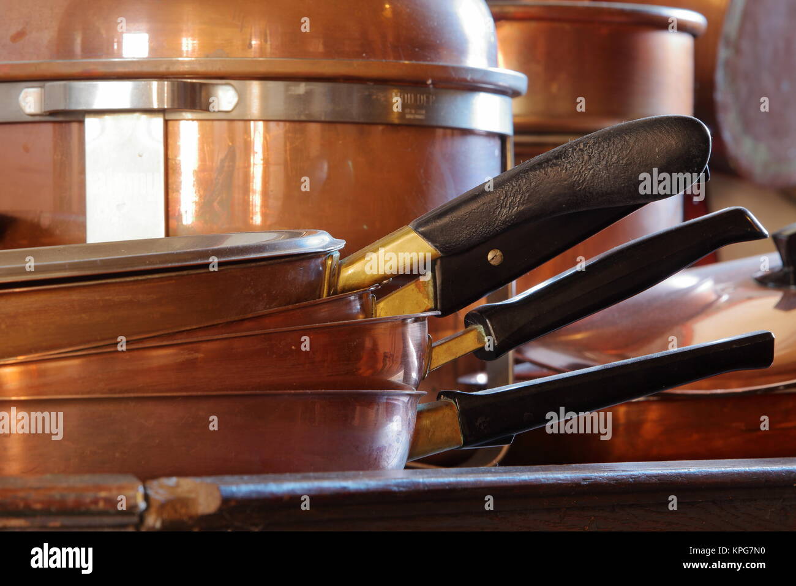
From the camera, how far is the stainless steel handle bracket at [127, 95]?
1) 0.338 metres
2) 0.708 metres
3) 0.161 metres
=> 2
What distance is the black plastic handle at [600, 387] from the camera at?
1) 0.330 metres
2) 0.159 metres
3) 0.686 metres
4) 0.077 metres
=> 3
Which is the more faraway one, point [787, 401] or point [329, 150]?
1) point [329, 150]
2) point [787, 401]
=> 2
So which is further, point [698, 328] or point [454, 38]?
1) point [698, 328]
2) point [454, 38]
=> 1
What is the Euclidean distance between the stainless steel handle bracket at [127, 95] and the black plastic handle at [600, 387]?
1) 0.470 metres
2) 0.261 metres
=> 2
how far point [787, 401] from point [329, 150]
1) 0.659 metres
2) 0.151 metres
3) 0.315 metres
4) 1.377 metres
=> 3
